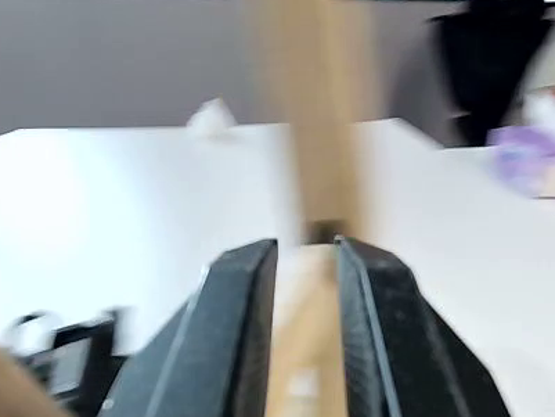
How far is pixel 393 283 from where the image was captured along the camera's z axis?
2.73 inches

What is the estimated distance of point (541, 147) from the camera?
0.54m

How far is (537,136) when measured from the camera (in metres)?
0.57

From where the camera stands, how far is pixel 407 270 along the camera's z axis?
72 millimetres
